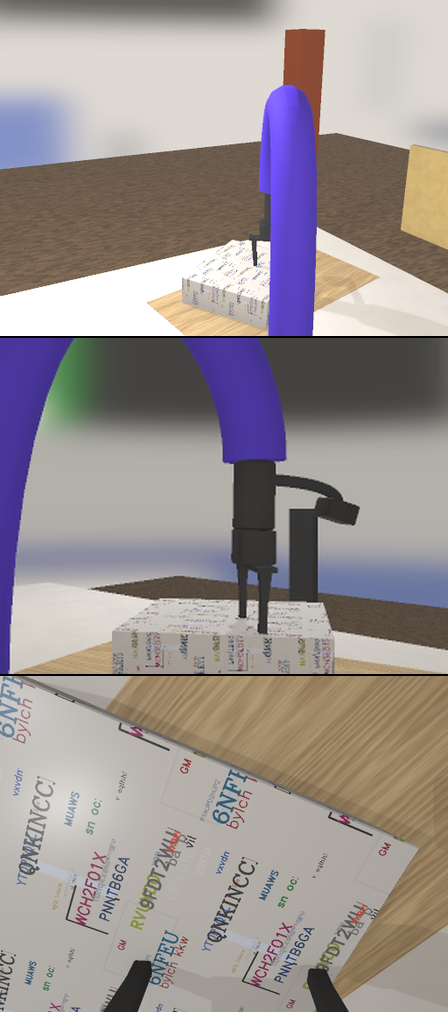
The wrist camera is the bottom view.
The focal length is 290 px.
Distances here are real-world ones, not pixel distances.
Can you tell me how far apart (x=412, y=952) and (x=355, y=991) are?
0.168 ft

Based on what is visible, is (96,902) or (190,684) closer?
(96,902)

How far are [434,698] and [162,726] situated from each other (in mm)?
153

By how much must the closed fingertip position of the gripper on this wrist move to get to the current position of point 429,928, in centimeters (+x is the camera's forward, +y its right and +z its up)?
(6.3, 14.1, 0.3)

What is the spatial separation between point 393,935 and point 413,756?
122mm

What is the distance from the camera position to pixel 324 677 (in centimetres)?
15.8

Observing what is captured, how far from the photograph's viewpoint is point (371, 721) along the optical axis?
164 mm

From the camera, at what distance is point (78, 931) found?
13.6cm

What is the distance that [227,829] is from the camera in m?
0.12

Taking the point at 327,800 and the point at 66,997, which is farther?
the point at 327,800

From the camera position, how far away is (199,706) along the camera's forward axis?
16.4 centimetres

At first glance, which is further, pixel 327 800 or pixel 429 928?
pixel 429 928

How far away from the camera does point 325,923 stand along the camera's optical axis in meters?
0.13

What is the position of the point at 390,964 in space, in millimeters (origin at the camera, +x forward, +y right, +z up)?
(212, 122, -89)

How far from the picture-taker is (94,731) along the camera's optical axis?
0.360 feet

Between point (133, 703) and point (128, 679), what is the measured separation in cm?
1.2

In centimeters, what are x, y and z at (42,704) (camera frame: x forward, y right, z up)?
(10.7, -6.7, 5.2)

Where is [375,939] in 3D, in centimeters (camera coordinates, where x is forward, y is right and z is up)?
(20.6, 10.8, -6.8)

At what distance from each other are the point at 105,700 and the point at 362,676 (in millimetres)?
144

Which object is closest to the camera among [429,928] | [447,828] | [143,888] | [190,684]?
[143,888]

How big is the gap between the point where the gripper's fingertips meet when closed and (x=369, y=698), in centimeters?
16.5

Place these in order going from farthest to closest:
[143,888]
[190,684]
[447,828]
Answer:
[447,828]
[190,684]
[143,888]

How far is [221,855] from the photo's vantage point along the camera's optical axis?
12.3 centimetres

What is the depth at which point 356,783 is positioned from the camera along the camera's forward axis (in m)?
0.17

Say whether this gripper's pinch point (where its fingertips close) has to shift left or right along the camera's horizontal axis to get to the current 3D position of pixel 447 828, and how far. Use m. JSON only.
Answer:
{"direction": "right", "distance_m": 0.138}

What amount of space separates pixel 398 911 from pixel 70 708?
0.22m
